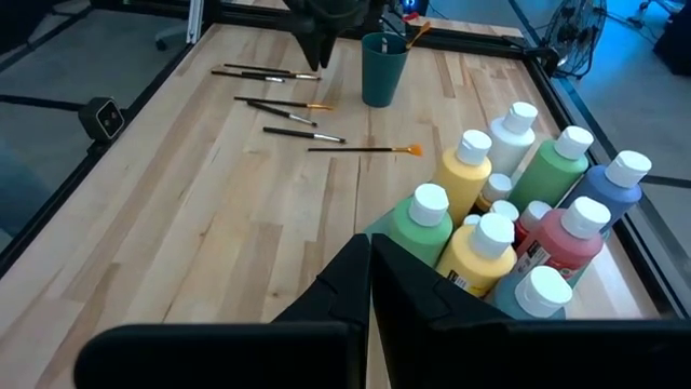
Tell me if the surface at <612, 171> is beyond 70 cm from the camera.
No.

